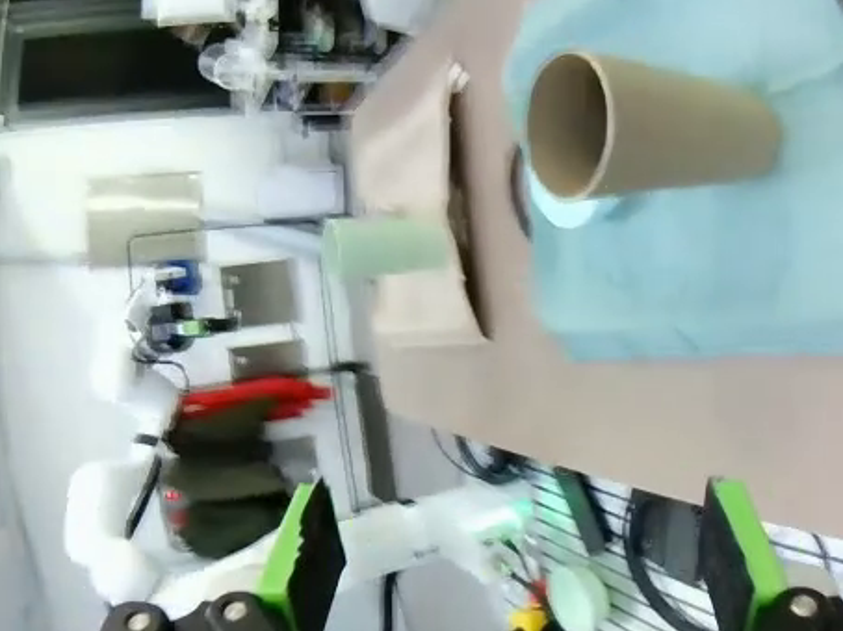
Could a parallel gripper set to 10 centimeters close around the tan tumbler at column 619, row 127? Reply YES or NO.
YES
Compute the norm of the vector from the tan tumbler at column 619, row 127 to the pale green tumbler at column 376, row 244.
That's roughly 57.6 centimeters.
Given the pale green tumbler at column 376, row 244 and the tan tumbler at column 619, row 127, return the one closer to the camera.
Pretty sure it's the tan tumbler.
